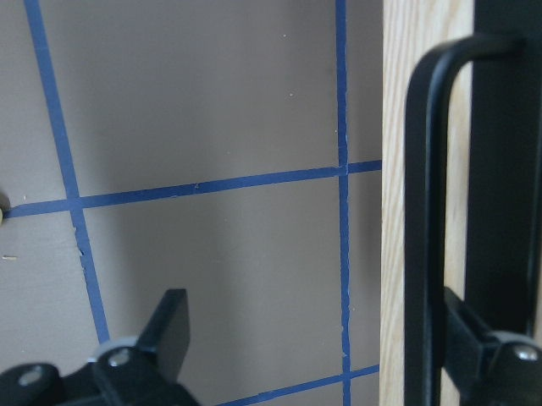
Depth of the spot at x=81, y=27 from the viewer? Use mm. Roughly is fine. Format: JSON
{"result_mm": 298}
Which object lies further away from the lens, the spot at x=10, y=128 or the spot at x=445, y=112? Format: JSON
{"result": "spot at x=10, y=128"}
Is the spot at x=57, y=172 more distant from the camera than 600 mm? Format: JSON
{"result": false}
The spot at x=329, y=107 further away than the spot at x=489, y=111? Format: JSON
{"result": true}
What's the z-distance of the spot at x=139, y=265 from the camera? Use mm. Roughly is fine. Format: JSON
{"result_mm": 357}
